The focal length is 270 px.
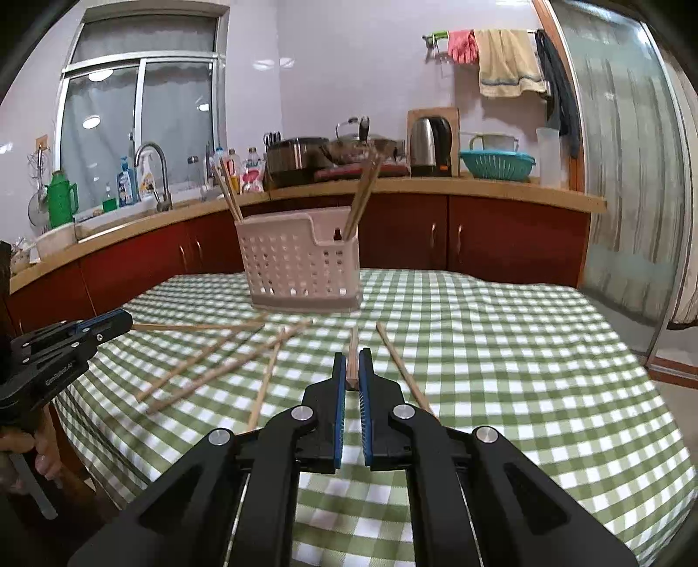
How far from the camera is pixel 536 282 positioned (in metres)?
0.551

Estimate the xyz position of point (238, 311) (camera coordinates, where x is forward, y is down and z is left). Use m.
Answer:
(0.427, 0.028, 0.191)

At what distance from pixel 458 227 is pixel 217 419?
0.647 meters

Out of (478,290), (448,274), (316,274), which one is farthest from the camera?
(448,274)

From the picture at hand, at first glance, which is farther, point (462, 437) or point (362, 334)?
point (362, 334)

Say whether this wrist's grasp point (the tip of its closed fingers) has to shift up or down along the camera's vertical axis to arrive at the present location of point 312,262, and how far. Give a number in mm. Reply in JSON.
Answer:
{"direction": "up", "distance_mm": 81}

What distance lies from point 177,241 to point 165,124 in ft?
3.521

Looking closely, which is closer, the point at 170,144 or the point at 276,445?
the point at 276,445

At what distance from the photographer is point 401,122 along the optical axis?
111.0 centimetres

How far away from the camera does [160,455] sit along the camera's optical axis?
15.9cm

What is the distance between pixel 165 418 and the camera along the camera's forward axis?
203 millimetres

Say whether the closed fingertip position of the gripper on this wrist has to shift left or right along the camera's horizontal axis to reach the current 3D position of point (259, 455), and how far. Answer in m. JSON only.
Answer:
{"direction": "left", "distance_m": 0.025}

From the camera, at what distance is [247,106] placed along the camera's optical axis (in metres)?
1.313

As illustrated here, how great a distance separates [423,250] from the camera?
0.718 m

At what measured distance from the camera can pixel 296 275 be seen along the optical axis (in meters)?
0.384

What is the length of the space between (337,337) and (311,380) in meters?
0.081

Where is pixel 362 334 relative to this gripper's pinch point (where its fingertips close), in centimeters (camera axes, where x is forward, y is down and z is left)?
(21.2, 1.4, -1.3)

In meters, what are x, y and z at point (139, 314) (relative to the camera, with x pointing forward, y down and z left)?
(0.441, 0.042, 0.454)

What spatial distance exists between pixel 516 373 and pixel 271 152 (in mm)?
1234

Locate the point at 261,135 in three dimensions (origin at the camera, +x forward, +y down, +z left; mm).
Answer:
(1471, -1046, 586)

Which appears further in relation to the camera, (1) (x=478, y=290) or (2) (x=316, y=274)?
(1) (x=478, y=290)

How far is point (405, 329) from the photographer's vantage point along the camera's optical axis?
34.0 centimetres

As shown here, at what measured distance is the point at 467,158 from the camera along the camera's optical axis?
2.605ft

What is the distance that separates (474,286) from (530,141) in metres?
0.892

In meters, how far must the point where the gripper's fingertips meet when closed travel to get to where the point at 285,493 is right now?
0.085

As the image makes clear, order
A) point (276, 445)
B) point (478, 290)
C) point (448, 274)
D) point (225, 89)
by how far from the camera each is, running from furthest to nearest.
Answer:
point (225, 89)
point (448, 274)
point (478, 290)
point (276, 445)

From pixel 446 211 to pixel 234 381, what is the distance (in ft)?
2.000
